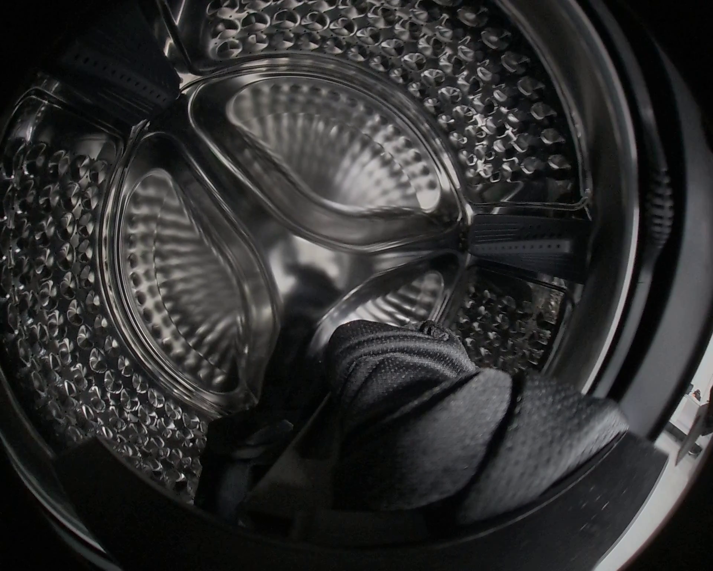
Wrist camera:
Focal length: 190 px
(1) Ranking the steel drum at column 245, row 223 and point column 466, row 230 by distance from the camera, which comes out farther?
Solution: point column 466, row 230
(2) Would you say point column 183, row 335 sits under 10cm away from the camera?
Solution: no
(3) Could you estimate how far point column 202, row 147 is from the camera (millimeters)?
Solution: 131mm
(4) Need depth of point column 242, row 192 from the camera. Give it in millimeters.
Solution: 153mm
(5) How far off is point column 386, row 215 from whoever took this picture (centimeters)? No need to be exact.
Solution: 22cm
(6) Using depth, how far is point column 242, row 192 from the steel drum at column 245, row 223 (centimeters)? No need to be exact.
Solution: 3cm
